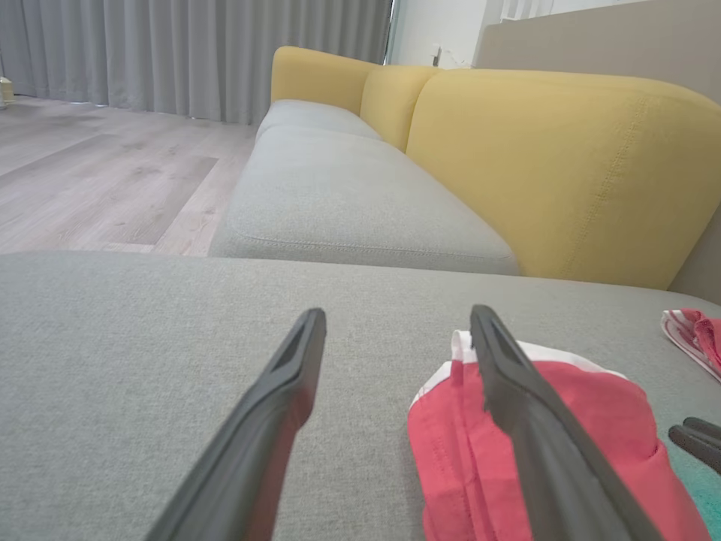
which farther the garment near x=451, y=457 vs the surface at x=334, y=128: surface at x=334, y=128
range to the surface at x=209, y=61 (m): 3.25
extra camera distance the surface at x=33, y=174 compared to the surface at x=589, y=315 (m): 1.21
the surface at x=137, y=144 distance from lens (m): 2.29
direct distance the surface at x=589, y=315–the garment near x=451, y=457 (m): 0.32
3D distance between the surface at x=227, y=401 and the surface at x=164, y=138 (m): 2.73
